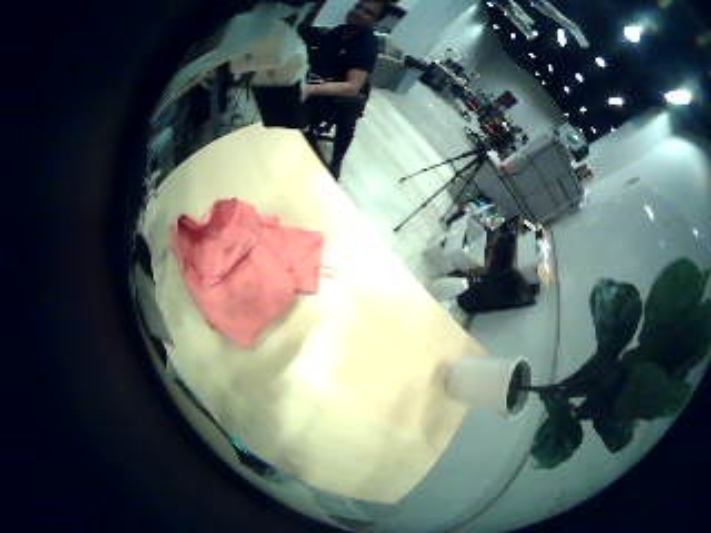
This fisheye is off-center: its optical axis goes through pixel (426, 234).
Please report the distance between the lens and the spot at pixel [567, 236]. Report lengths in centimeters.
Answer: 130.9 centimeters.
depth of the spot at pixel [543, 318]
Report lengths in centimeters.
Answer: It's about 92.4 centimeters away.
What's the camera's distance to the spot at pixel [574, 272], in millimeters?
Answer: It's roughly 978 millimeters from the lens.
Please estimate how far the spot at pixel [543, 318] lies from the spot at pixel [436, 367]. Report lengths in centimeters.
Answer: It's about 94.0 centimeters.
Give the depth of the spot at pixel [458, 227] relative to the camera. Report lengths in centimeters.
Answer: I'd estimate 144.5 centimeters.
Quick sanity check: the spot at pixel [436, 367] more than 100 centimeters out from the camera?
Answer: Nope
